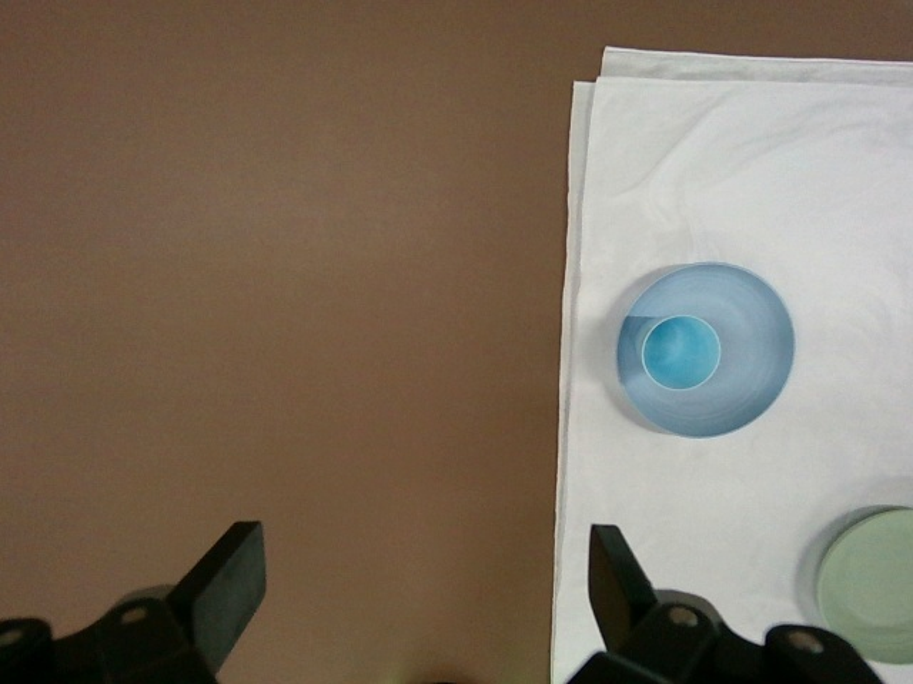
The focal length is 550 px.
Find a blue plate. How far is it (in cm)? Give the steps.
Pixel: (718, 292)
Edge pixels: (618, 350), (793, 350)
Size in the image = 793 - 618 = 175 px
Real size ~ 19.6 cm
Distance = focal length * real size / size in the image = 550 * 19.6 / 175 = 61.6 cm
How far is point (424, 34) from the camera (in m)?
0.594
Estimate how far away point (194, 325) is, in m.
0.652
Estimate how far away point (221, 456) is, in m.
0.676
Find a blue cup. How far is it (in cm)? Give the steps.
Pixel: (679, 349)
Edge pixels: (639, 356), (719, 349)
Size in the image = sqrt((719 - 639)**2 + (356 - 349)**2) = 80 px
Real size ~ 9.0 cm
Distance = focal length * real size / size in the image = 550 * 9.0 / 80 = 61.9 cm
